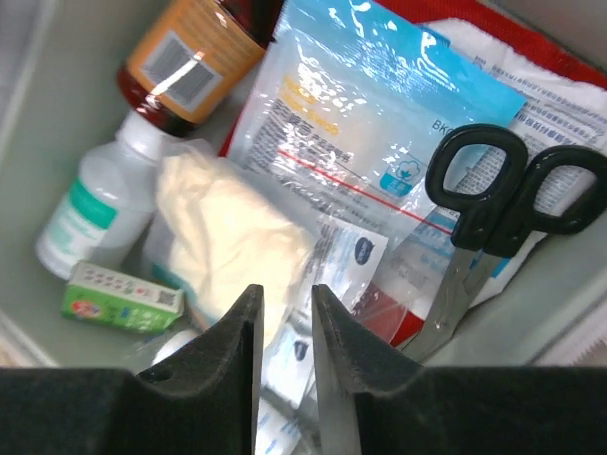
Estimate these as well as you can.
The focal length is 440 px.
Input: Okay, and how long is the green box at [108, 299]?
1: 0.274 m
2: 0.597 m
3: 0.058 m
4: 0.126 m
Output: 3
Input: Hey, which is nearer the camera, the scissors at [500, 219] or the green box at [108, 299]?
1: the scissors
2: the green box
Output: 1
Input: How far off is the scissors at [500, 219] from the green box at [108, 299]?
1: 0.183 m
2: 0.075 m
3: 0.117 m
Output: 1
